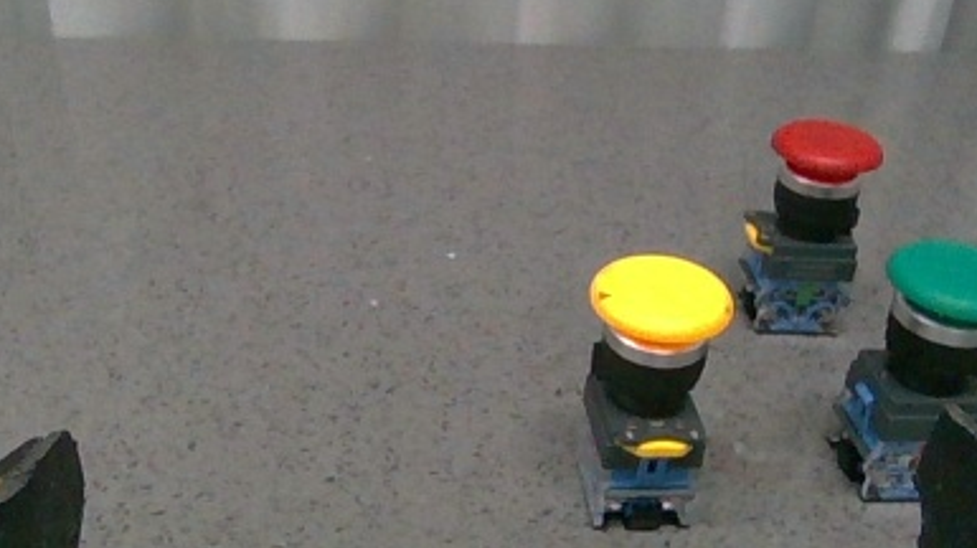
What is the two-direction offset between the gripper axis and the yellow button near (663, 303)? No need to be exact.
0.07 metres to the right; 0.08 metres down
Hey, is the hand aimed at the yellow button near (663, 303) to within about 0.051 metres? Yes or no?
No
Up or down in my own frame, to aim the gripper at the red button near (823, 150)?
Down
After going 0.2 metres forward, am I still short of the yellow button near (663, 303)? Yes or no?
No
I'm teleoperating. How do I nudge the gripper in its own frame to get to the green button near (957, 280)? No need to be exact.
0.15 metres to the right; 0.08 metres down; 0.17 metres forward
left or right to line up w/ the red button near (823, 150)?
Right
